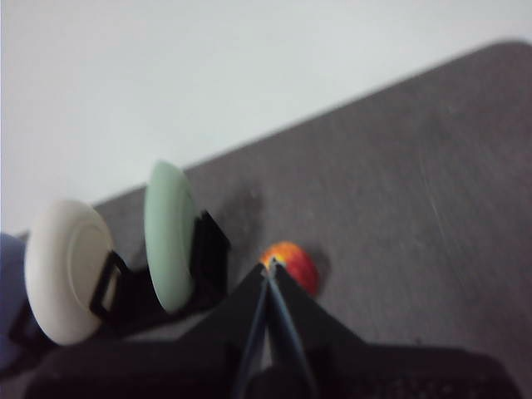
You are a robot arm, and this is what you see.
The lateral shift required before the jaws line up with the green plate at (169, 204) is 11.3cm left.
Counting only the direction the gripper points, the green plate at (169, 204) is ahead of the jaw tips by 26.8cm.
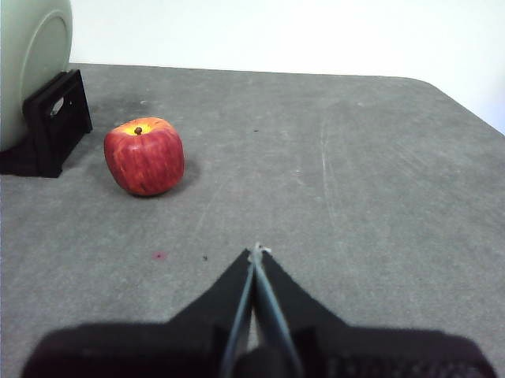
The lateral shift required before the jaws line up with the apple at (143, 150) is 10.2cm left.
Counting only the direction the gripper points, the apple at (143, 150) is ahead of the jaw tips by 19.2cm.
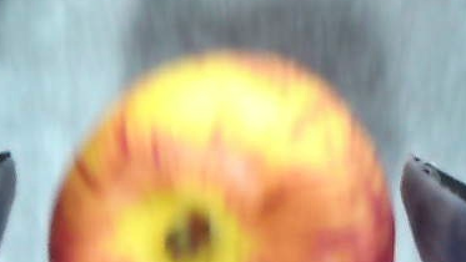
The lateral shift required before the jaws line up with the apple at (226, 189) is 0.1cm right.
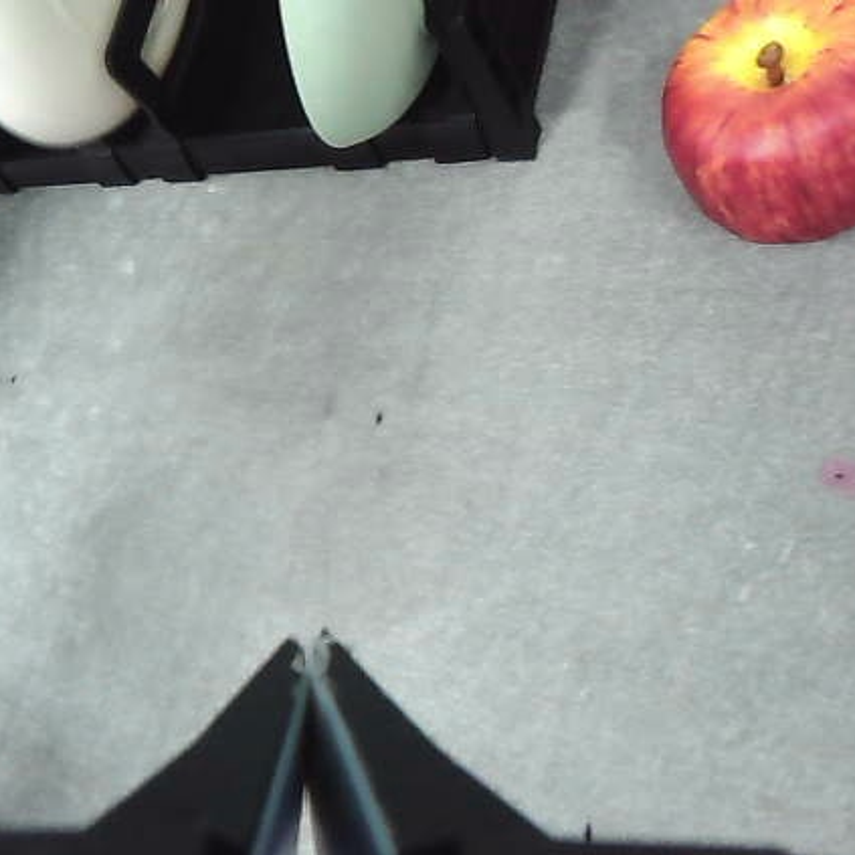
The lateral shift required before the jaws line up with the apple at (797, 100) is 13.2cm right.
